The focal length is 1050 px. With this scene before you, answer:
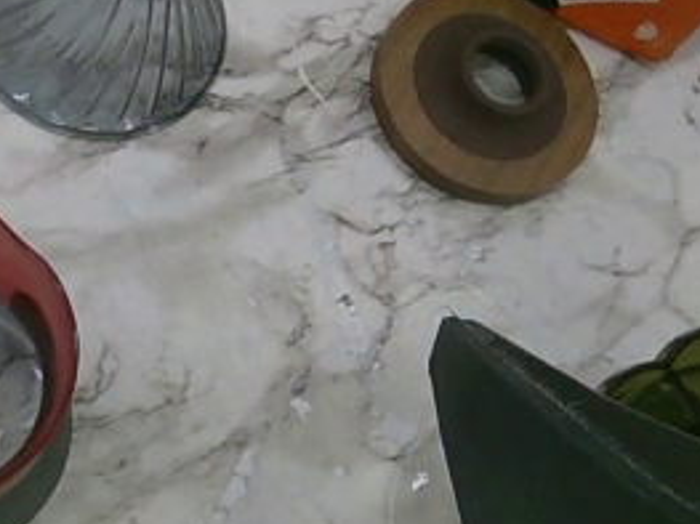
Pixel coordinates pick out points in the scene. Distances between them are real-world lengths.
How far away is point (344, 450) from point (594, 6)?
0.23m

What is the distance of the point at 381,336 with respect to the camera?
1.384 ft

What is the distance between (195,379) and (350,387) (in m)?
0.06

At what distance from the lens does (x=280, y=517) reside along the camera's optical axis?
387mm

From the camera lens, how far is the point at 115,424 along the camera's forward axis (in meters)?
0.38

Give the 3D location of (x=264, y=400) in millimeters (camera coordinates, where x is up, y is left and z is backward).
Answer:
(-52, 33, -398)

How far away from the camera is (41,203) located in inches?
15.34

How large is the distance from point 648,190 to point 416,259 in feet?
0.39

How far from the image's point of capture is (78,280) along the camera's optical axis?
38.6 centimetres

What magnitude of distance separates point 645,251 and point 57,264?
0.827 feet

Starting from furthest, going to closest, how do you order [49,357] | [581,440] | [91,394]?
[91,394]
[49,357]
[581,440]

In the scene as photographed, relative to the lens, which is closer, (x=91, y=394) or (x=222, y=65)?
(x=91, y=394)

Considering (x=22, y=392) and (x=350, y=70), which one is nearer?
(x=22, y=392)

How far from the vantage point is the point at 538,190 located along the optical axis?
453mm

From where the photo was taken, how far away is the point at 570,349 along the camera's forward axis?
0.45 meters

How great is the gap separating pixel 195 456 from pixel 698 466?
0.30 meters

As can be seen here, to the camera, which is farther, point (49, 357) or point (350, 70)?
point (350, 70)

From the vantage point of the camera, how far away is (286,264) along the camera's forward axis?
1.368 feet

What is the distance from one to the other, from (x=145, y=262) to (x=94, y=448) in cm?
7.4

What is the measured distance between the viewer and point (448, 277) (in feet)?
1.44

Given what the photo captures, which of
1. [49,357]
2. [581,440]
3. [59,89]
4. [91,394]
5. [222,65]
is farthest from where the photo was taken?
[222,65]

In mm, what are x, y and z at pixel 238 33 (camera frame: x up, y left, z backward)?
(98, 48, -441)

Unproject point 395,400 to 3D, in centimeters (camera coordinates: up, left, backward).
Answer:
(-5.3, -1.6, -41.6)
